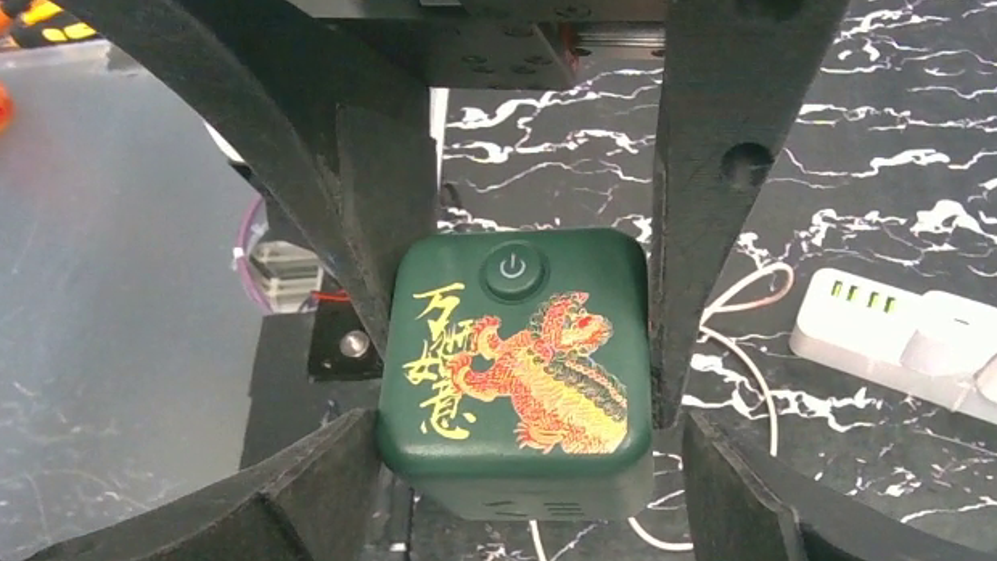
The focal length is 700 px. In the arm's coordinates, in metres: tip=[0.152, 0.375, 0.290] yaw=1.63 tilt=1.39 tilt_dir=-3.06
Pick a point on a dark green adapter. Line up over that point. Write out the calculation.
Dark green adapter: pixel (513, 405)
Going straight down, the gripper lands at: (527, 427)
Offset right in the picture ≈ -0.001 m
Offset up in the picture ≈ 0.000 m
Picture right, in the arm's axes = (cos(yaw), sin(yaw)) = (cos(1.63), sin(1.63)) = (-0.059, 0.998)
Picture up, in the arm's axes = (-sin(yaw), cos(yaw)) = (-0.998, -0.059)
Move = offset right × picture right + offset up × picture up = -0.001 × (-0.059, 0.998) + 0.000 × (-0.998, -0.059) = (0.000, -0.001) m
New position = tip + move = (0.152, 0.375) + (0.000, -0.001) = (0.152, 0.374) m
Length of the move = √(0.000² + (-0.001)²) = 0.001 m
Lined up to begin with (within 0.02 m)? 0.001 < 0.02, so yes
